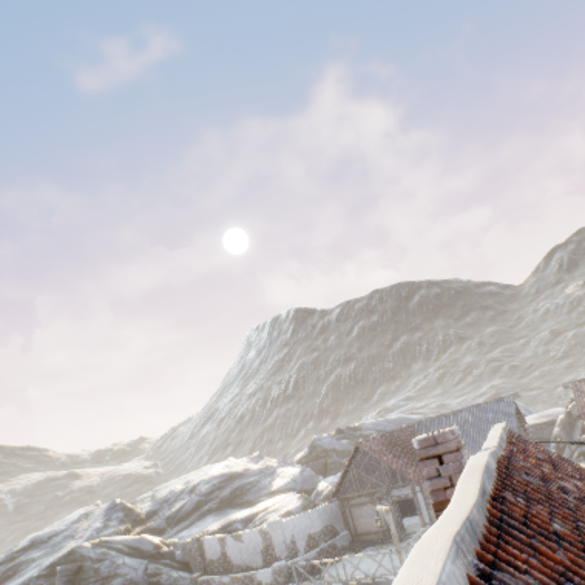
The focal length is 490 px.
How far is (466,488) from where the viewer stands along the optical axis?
336cm

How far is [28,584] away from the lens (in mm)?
28716

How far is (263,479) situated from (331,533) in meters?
14.8

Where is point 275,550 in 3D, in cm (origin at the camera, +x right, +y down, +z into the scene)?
(-91, 1406, 2496)

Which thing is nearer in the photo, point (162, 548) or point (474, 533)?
point (474, 533)

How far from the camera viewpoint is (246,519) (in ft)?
110

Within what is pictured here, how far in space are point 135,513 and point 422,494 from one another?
2381cm

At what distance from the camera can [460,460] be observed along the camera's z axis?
5.71m

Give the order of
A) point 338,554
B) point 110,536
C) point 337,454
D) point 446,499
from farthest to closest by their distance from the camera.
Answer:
point 337,454, point 110,536, point 338,554, point 446,499

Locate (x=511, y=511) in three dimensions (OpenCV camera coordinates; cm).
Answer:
(161, 163, 333)

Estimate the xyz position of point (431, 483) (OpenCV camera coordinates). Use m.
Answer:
(1.74, 2.43, 5.79)

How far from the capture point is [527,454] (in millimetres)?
6573

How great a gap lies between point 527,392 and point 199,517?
55.1m

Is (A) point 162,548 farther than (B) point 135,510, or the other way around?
(B) point 135,510

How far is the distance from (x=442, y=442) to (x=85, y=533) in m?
35.1

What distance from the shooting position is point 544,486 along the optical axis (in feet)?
14.9

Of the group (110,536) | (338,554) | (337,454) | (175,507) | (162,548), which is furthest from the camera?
(337,454)

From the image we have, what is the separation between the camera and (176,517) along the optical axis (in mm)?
36996

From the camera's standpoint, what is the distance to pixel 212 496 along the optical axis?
3899 cm

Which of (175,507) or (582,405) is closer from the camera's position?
(582,405)

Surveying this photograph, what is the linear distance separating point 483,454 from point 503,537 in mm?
1951

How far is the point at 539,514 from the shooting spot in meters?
3.56

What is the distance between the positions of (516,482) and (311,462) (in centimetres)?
4725
